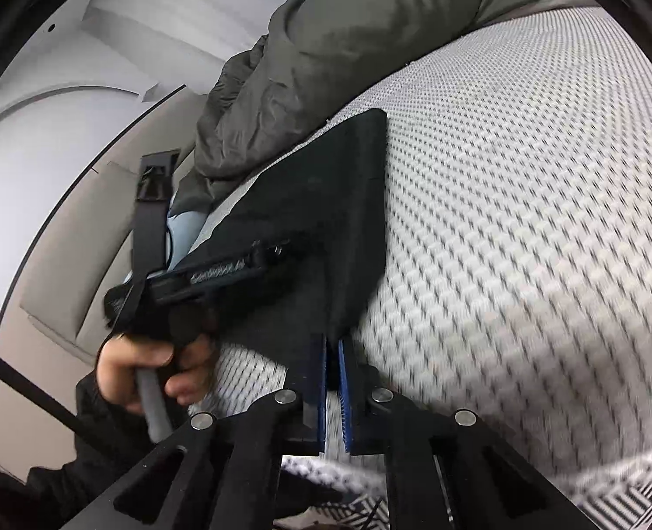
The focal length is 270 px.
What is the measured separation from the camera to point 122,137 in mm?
1194

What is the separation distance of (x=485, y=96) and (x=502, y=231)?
166 mm

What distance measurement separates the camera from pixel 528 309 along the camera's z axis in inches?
3.38

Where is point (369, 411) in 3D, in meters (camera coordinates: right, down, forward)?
(0.014, 0.047, 0.077)

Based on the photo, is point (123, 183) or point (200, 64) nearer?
point (123, 183)

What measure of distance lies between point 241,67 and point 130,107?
141.8 centimetres

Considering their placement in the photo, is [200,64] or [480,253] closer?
[480,253]

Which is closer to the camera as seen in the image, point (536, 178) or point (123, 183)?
point (536, 178)

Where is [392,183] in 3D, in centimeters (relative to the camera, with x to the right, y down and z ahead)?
(5.2, -6.5, 20.5)

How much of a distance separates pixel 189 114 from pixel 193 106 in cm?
13.4

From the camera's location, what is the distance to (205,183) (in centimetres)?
84.2

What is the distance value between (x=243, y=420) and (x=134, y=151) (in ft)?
5.888

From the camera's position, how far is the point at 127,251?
1039mm

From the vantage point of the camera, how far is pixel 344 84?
0.465 meters

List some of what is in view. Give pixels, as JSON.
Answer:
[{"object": "black-and-white patterned rug", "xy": [623, 501]}, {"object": "pants", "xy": [317, 203]}]

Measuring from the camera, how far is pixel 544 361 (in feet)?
0.231

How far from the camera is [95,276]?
87.6 centimetres

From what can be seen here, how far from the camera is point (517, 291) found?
9.3 centimetres
